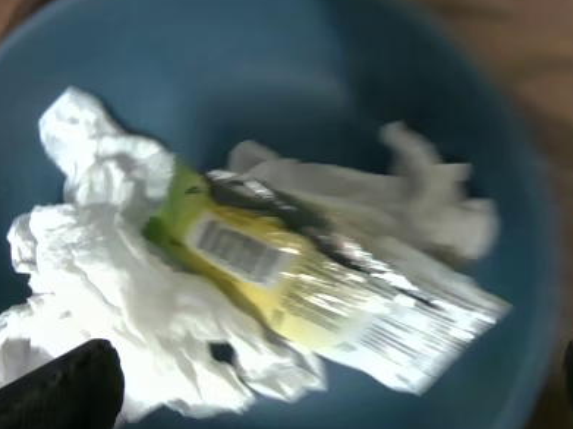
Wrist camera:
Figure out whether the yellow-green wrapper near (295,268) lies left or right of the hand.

Left.

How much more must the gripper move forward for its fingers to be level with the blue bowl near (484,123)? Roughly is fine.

Approx. 10cm.

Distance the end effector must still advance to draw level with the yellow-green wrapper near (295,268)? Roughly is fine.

Approx. 6cm.

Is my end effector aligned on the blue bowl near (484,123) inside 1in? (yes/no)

No.

